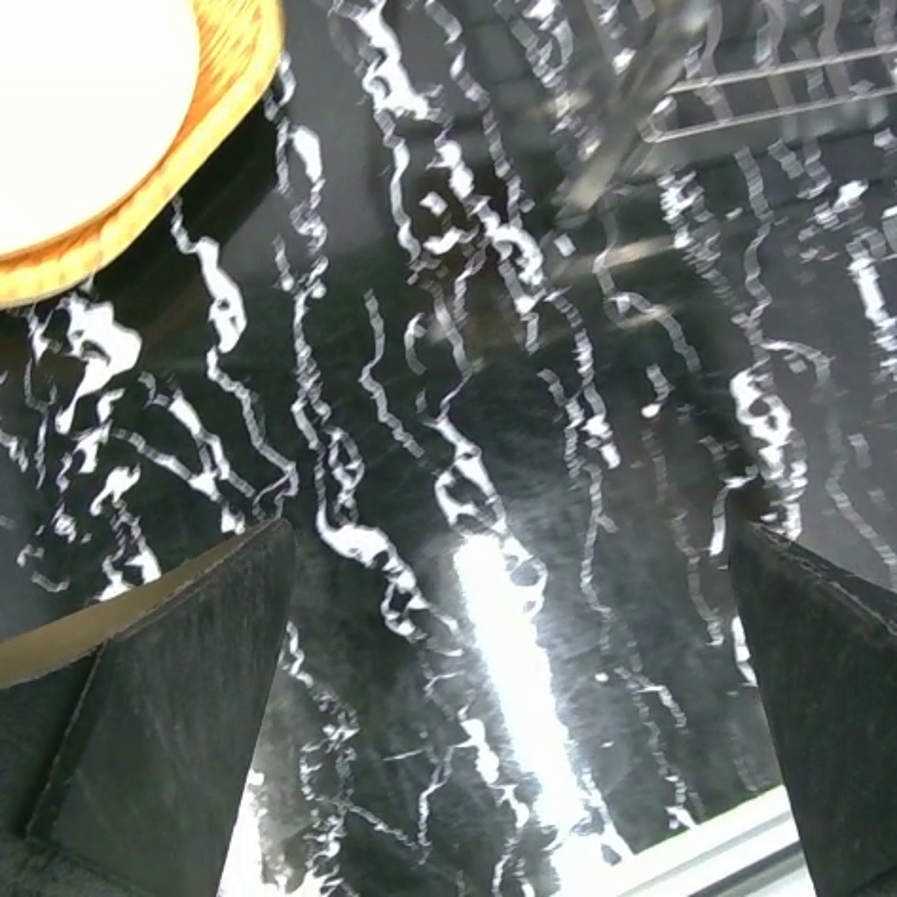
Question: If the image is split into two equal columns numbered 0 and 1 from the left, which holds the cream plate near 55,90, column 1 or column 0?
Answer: column 0

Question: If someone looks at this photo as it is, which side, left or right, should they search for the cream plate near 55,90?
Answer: left

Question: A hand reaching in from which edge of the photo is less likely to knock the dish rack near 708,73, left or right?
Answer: left

